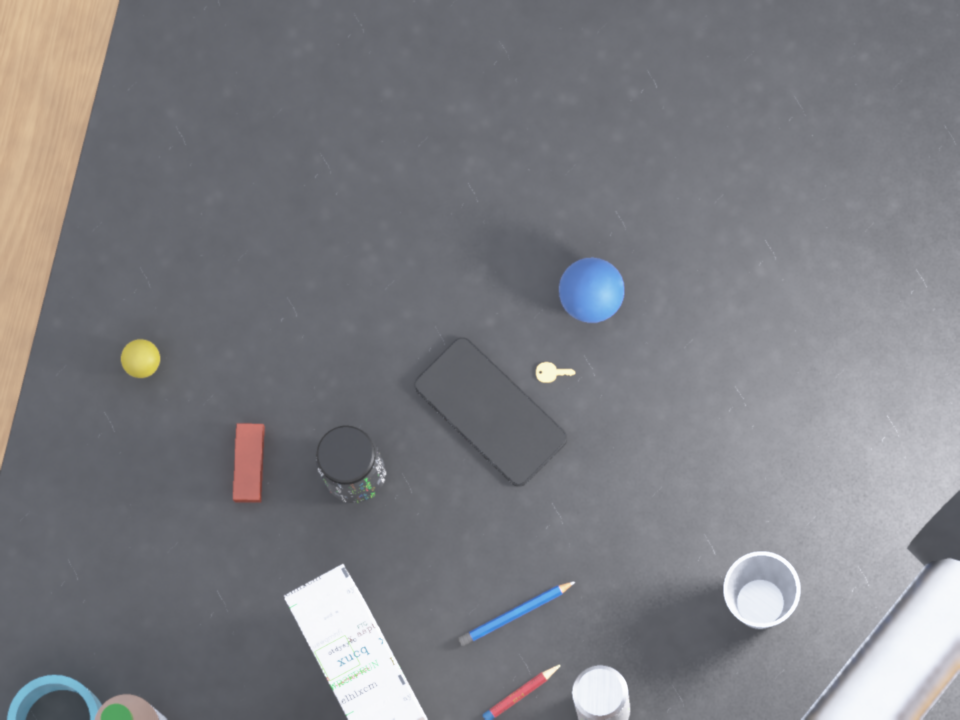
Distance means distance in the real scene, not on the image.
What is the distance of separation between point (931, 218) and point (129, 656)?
36.90 inches

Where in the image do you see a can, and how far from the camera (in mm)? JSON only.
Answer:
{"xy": [601, 695], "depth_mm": 3291}

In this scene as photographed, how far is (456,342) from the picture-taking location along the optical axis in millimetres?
3510

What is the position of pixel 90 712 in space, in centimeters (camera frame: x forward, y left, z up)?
(340.5, 38.9, -35.2)

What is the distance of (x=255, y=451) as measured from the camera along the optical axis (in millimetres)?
3490

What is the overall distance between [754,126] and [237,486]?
25.77 inches

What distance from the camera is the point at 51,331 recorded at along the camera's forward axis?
354.8 cm

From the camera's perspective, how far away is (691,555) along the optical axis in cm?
345.3

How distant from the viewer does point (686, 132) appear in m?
3.556

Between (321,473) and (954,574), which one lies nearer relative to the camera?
(954,574)

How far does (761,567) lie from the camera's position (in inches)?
133.87

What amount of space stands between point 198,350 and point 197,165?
0.200 meters

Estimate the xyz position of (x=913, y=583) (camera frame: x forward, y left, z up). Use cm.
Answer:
(307.7, -39.1, -20.2)

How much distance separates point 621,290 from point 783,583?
34.1 centimetres

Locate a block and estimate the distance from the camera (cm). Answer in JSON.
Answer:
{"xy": [248, 463], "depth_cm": 348.7}

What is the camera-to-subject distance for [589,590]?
345.1cm

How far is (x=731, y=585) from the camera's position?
11.103 ft

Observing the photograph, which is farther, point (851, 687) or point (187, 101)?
point (187, 101)
